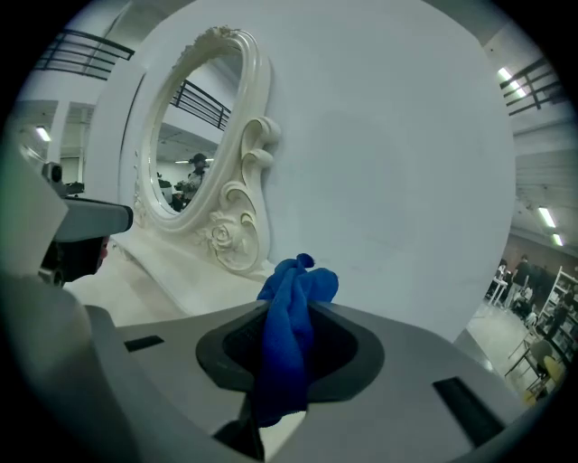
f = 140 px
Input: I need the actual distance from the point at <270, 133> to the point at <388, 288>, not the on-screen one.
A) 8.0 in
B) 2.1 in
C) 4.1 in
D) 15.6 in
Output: D)
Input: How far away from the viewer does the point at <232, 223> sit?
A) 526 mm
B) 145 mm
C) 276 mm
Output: C)
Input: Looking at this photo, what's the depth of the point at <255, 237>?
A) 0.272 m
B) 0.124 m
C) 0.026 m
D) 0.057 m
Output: A)
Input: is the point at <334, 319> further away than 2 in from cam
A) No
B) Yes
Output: B)
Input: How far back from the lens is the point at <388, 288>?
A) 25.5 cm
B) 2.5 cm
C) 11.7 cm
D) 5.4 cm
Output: A)
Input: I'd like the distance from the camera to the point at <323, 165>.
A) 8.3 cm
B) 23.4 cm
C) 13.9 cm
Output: B)
